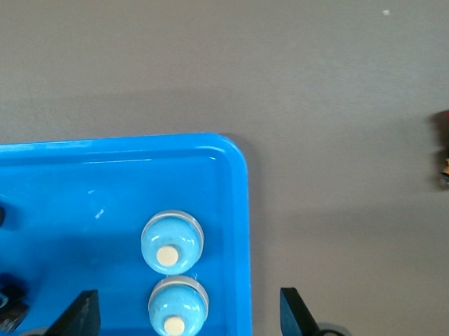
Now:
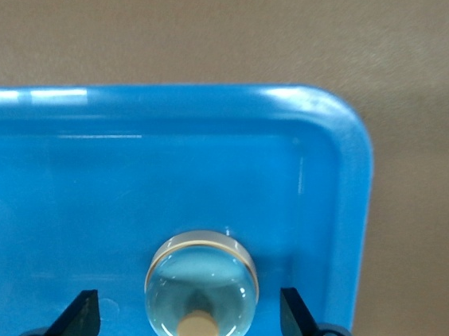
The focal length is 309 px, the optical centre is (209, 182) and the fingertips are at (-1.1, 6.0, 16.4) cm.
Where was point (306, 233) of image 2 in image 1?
[225, 210]
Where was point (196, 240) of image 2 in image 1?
[168, 214]
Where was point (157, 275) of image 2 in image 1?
[147, 232]
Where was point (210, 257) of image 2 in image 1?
[175, 221]
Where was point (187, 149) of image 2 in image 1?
[160, 166]
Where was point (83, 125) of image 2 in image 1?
[101, 156]
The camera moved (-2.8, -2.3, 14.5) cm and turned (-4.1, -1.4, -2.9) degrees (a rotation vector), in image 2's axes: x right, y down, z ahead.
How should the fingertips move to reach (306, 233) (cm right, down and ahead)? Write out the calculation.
Same point in image 1: (225, 210)
Lens distortion: small
Without the rotation = (225, 210) rotated by (4.1, 1.4, 2.9) degrees = (232, 189)
Parallax in x = 232 − 306 = -74 px
Pixels from centre = 232 − 209 = 23 px
Depth = (focal length × move right − pixels from centre × move ahead) ÷ parallax = (309 × (-2.8) − 23 × 14.5) ÷ (-74) = (-865.2 − 333.5) ÷ (-74) = -1198.7 ÷ (-74) = 16.2 cm
Right of the camera = (x − centre x) × depth ÷ focal length = (306 − 209) × 16.2 ÷ 309 = 5.1 cm
Down from the camera = (y − centre y) × depth ÷ focal length = (233 − 182) × 16.2 ÷ 309 = 2.7 cm
From the fingertips = (right, down, depth) − fingertips = (5.1, 2.7, 16.2) − (-1.1, 6.0, 16.4) = (6.2, -3.3, -0.2) cm
Between the fingers? no
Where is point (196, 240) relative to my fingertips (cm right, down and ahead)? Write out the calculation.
Same point in image 1: (168, 214)
Lens distortion: small
Without the rotation = (168, 214) rotated by (4.1, 1.4, 2.9) degrees = (175, 190)
Parallax in y = 190 − 240 = -50 px
Pixels from centre = 190 − 182 = 8 px
Depth = (focal length × move down − pixels from centre × move ahead) ÷ parallax = (309 × (-2.3) − 8 × 14.5) ÷ (-50) = (-710.7 − 116) ÷ (-50) = -826.7 ÷ (-50) = 16.5 cm
Right of the camera = (x − centre x) × depth ÷ focal length = (196 − 209) × 16.5 ÷ 309 = -0.7 cm
Down from the camera = (y − centre y) × depth ÷ focal length = (240 − 182) × 16.5 ÷ 309 = 3.1 cm
From the fingertips = (right, down, depth) − fingertips = (-0.7, 3.1, 16.5) − (-1.1, 6.0, 16.4) = (0.4, -2.9, 0.1) cm
Between the fingers? no
